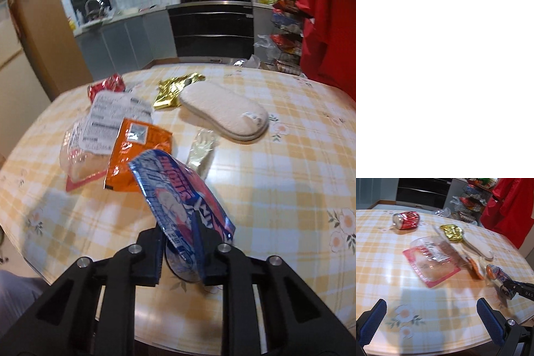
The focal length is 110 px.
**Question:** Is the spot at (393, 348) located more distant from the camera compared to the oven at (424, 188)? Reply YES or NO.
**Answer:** NO

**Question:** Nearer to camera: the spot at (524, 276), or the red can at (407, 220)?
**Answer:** I'd say the red can at (407, 220).

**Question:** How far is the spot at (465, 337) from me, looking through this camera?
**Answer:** The spot at (465, 337) sits about 20.5 cm away.

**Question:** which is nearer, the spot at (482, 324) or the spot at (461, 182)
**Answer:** It looks like the spot at (482, 324) is nearer.

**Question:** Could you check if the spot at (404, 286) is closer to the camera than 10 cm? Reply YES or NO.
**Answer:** NO

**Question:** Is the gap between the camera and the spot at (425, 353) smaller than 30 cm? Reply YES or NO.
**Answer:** YES

